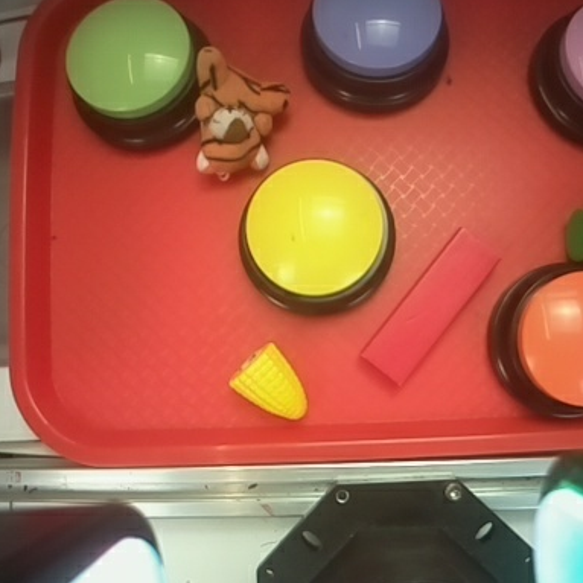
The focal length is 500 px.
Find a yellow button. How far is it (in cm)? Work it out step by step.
Pixel: (318, 229)
Edges: (316, 159), (316, 314)
Size in pixels = 314 - 159 = 155 px
True size ~ 8.0 cm
Depth = focal length * true size / size in pixels = 500 * 8.0 / 155 = 25.8 cm
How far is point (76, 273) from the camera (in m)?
0.29
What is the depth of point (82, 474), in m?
0.28
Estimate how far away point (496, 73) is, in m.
0.30
